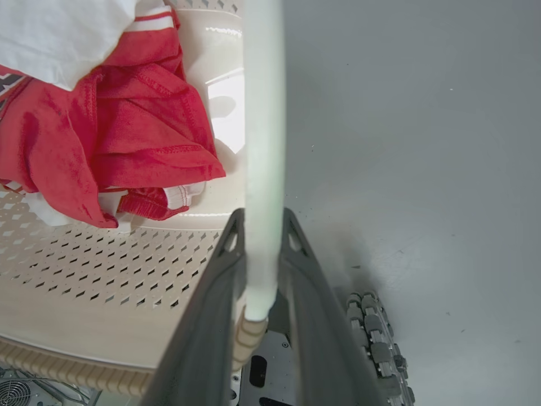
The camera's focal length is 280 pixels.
**Question:** If I'm looking through this camera, how far away is the point at (154, 321)? Measure in mm. Answer in a sentence.
**Answer:** The point at (154, 321) sits about 168 millimeters away.

**Question:** In this image, which is closer: the grey floor at (463, 141) or the point at (56, 335)? Answer in a sentence.
**Answer:** The point at (56, 335) is the nearer one.

**Question:** Depth to the point at (418, 358), please. Measure in mm. Tell me briefly.
**Answer:** Depth: 464 millimeters.

**Question:** Which one is closer to the lens, the point at (211, 85) or the point at (518, 326), in this image? Answer in a sentence.
**Answer:** The point at (211, 85) is nearer the lens.

